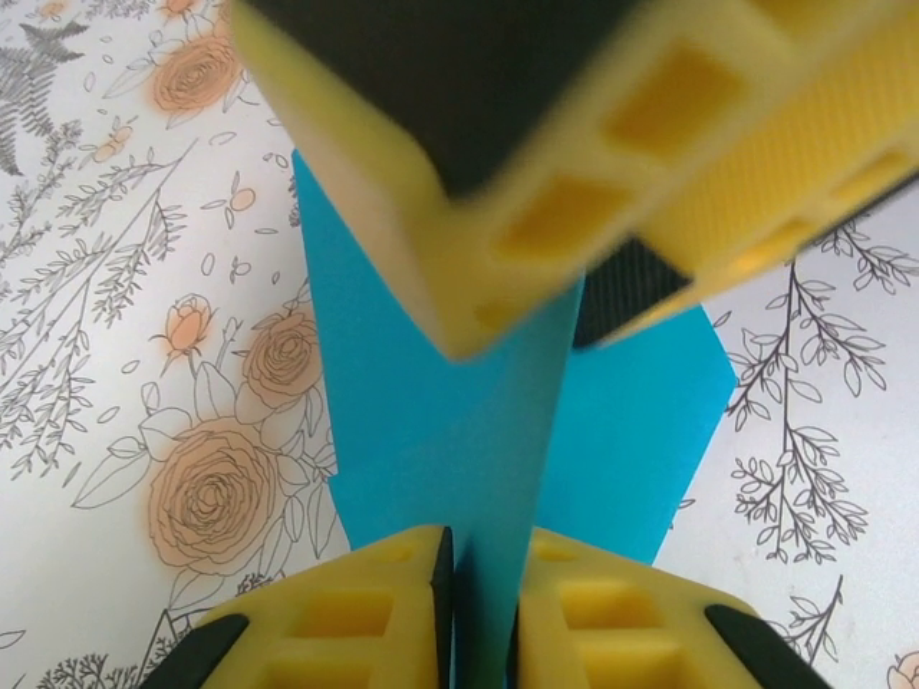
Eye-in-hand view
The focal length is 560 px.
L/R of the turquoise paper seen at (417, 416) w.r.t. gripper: left
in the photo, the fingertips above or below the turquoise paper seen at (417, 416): below
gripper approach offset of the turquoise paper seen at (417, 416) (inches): 1.5
